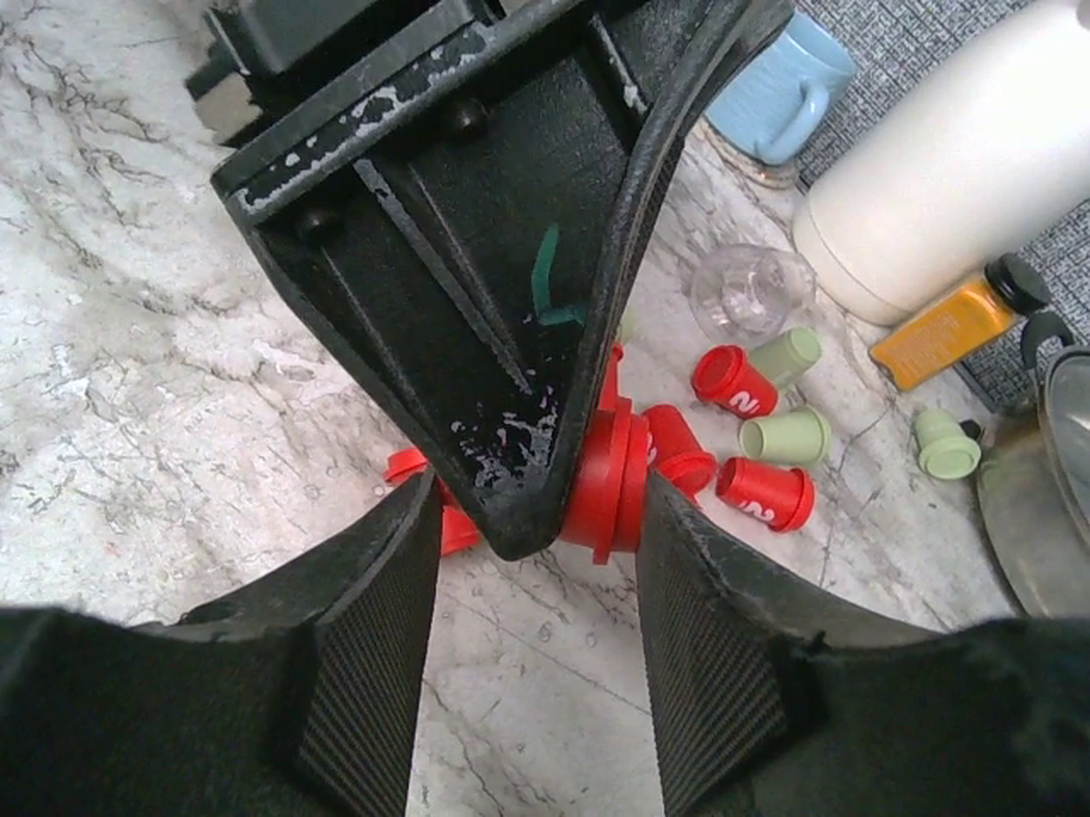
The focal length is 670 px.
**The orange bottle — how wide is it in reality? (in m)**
I'd say 0.041 meters.

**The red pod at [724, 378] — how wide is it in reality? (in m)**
I'd say 0.030 meters.

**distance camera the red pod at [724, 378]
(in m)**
0.373 meters from the camera.

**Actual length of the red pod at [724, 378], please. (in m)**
I'd say 0.046 meters.

